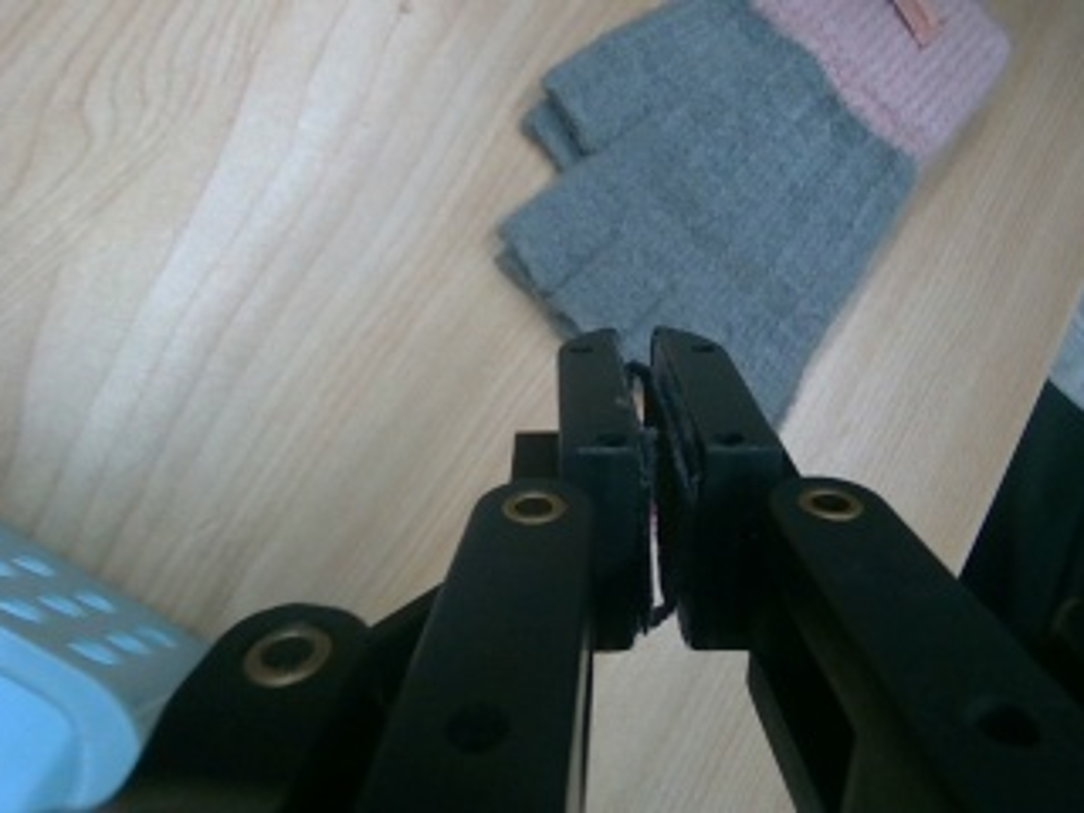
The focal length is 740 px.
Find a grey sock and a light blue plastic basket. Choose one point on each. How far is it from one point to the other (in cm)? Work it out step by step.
Grey sock: at (702, 232), depth ≈ 22.1 cm
Light blue plastic basket: at (28, 669), depth ≈ 10.1 cm
Offset in the image plane ≈ 14.4 cm
Depth offset = 22.1 − 10.1 = 12.0 cm
Total distance = √(offset in the image plane² + depth offset²) = √(14.4² + 12.0²) = 18.7 cm
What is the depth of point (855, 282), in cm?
23.0
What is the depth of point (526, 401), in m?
0.203
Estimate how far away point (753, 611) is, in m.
0.085
